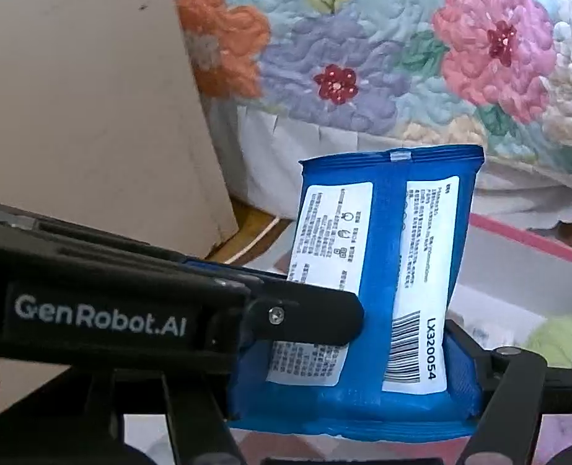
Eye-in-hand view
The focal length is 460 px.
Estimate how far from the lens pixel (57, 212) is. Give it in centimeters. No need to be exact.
Around 40 centimeters.
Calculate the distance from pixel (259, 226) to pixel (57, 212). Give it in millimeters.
275 millimeters or so.
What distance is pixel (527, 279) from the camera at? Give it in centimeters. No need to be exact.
Roughly 41 centimeters.
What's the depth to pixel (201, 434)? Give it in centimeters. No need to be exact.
7 centimeters, roughly.
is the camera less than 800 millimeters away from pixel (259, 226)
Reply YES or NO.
YES
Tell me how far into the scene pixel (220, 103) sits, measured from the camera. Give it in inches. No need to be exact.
Roughly 22 inches.
